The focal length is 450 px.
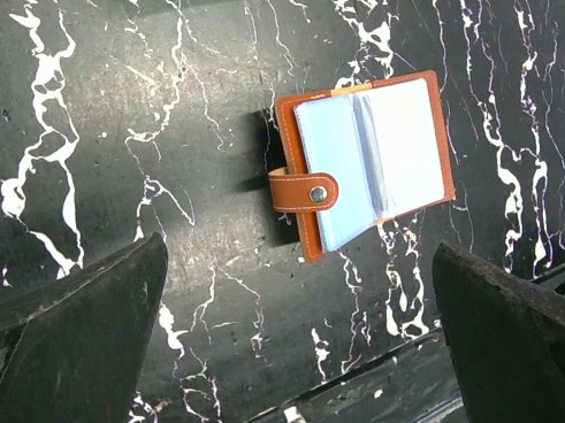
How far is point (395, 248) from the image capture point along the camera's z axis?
350 mm

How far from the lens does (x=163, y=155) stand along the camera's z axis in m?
0.274

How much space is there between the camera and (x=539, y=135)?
40.2 centimetres

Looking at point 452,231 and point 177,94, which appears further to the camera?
point 452,231

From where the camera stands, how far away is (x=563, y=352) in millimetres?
73

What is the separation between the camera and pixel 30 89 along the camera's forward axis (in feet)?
0.798

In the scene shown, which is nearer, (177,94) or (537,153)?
(177,94)

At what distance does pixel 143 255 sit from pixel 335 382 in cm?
25.7

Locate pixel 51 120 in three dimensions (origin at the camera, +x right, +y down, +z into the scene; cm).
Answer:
(-12.6, -5.0, 24.8)

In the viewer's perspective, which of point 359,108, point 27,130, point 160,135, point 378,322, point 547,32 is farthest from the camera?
point 547,32

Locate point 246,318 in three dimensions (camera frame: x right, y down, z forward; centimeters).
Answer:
(-2.4, 7.2, 30.7)

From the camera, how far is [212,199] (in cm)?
28.8

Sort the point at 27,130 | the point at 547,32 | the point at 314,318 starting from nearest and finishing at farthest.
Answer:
the point at 27,130, the point at 314,318, the point at 547,32

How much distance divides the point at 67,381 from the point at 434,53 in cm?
34.0

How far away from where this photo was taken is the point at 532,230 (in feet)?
1.345

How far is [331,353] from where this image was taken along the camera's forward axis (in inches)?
13.22

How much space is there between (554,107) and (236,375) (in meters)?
0.367

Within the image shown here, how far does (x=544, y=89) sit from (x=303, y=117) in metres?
0.273

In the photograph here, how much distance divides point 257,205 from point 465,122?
194mm

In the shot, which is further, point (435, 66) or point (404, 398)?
point (404, 398)

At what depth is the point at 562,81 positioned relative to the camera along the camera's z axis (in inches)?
16.04

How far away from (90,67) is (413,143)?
0.222 m

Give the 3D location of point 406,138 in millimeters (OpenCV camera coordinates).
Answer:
(92, -54, 327)
